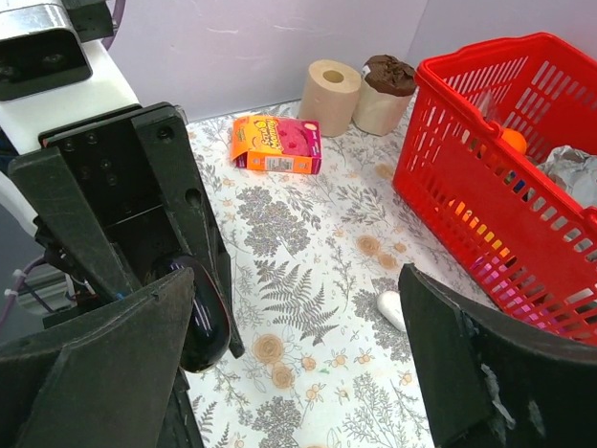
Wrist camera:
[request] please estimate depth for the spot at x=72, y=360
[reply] approx. 7.1 centimetres
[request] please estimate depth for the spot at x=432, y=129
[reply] approx. 54.9 centimetres
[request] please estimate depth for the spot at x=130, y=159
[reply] approx. 18.8 centimetres
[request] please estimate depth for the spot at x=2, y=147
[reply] approx. 27.0 centimetres
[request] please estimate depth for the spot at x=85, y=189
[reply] approx. 18.3 centimetres
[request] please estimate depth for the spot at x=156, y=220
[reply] approx. 21.0 centimetres
